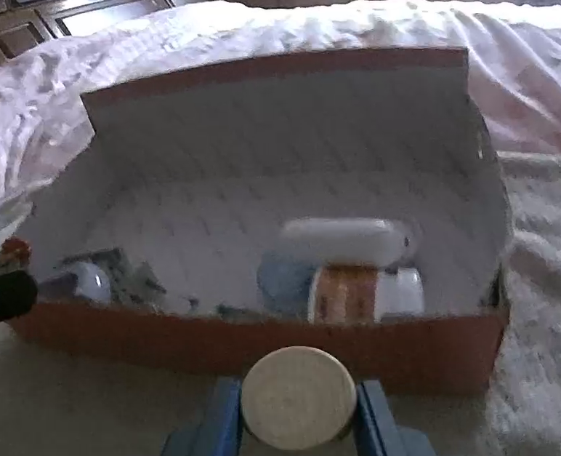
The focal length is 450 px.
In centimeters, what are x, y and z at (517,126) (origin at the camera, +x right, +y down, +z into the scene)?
(19.2, -8.7, 32.2)

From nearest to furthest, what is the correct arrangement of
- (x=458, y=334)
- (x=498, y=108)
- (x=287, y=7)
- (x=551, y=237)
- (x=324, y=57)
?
(x=458, y=334), (x=551, y=237), (x=324, y=57), (x=498, y=108), (x=287, y=7)

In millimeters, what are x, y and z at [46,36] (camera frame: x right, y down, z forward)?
(-720, -609, 1153)

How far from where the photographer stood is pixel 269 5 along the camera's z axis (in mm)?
2262

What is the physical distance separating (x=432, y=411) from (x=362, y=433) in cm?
8.4

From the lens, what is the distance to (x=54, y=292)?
0.203 metres

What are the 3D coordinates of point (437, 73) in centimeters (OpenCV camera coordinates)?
(9.0, -9.2, 23.8)

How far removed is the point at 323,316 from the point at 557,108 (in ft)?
0.999

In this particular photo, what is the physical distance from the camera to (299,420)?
0.107 metres

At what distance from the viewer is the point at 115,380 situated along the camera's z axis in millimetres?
210

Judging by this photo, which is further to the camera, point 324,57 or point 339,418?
point 324,57

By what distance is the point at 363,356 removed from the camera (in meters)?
0.159

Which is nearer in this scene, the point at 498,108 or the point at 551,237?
the point at 551,237

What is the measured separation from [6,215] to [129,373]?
28.2 cm

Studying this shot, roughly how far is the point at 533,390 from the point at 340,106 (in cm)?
19.8

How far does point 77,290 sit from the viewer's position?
189 millimetres

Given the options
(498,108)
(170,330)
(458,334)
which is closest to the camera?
(458,334)

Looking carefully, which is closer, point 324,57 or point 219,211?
point 324,57

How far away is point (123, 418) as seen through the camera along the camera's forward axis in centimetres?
19.1

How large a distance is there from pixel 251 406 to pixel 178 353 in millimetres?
89

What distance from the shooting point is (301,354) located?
12.0 centimetres

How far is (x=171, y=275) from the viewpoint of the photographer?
0.858 feet

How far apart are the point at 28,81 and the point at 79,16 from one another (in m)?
0.849
